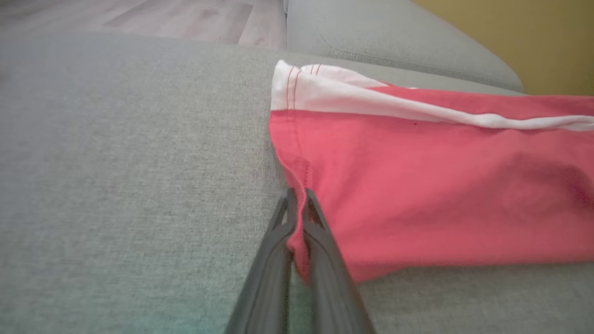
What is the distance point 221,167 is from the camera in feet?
0.430

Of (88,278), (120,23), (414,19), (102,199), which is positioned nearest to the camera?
(88,278)

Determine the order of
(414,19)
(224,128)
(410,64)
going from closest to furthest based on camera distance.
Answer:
(224,128) → (410,64) → (414,19)

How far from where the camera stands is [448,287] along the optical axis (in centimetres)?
10.6

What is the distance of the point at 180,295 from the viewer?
89mm

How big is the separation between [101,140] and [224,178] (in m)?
0.080

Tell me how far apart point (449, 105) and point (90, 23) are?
1.723 meters

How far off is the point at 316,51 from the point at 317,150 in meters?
0.445

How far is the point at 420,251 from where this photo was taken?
0.107 meters

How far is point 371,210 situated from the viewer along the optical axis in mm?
113

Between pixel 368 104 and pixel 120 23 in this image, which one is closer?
pixel 368 104

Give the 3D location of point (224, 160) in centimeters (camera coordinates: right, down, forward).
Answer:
(-4.3, -1.0, 13.5)

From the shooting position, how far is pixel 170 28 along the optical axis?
4.081 feet

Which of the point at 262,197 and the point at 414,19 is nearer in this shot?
the point at 262,197

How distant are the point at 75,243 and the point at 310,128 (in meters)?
0.136

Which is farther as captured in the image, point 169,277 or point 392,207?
point 392,207

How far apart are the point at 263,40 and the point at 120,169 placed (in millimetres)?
1445

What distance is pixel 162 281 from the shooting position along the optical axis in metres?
0.091

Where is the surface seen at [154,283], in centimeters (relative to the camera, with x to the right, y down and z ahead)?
(-5.8, 4.3, 9.0)

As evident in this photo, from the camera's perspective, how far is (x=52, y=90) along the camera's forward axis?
0.159 metres

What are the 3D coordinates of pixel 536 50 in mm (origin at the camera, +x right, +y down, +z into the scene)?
(626, -333, 553)

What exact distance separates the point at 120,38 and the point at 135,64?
0.268ft

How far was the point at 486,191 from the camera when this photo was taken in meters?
0.127
